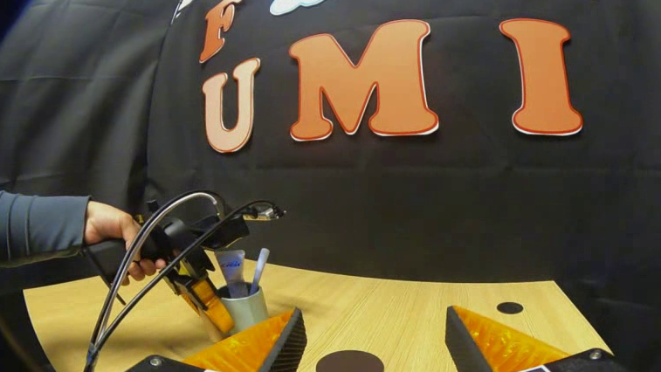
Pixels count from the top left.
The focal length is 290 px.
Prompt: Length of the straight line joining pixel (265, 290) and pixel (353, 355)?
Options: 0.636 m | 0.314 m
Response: 0.314 m

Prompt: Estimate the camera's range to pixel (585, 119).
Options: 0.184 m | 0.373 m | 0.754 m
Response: 0.373 m

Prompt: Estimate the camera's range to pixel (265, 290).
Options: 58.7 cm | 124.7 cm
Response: 58.7 cm

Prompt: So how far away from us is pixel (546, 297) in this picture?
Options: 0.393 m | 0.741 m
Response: 0.393 m

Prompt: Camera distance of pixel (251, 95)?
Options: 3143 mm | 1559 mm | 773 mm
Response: 773 mm

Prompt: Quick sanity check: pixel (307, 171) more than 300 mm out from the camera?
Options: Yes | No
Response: Yes

